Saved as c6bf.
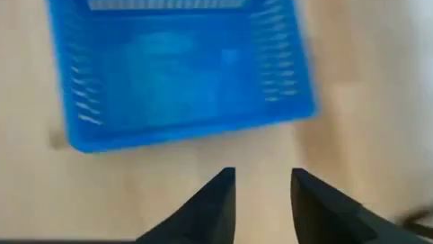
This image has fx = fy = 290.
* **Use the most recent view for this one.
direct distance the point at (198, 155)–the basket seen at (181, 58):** 7.8 cm
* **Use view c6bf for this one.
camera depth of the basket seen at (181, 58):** 23.4 cm
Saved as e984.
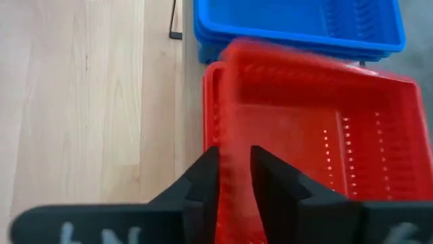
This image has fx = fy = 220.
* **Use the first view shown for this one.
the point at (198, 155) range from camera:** 22.8 cm
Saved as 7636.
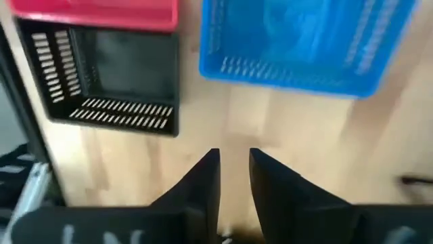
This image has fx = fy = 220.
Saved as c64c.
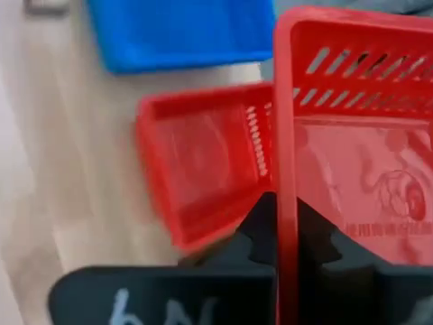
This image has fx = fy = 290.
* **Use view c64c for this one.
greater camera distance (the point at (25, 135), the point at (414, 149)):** The point at (25, 135)
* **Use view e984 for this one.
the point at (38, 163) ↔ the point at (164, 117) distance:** 16.2 cm
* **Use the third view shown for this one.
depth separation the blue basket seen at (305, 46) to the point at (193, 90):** 4.2 cm
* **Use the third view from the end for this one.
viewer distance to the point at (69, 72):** 28.5 cm
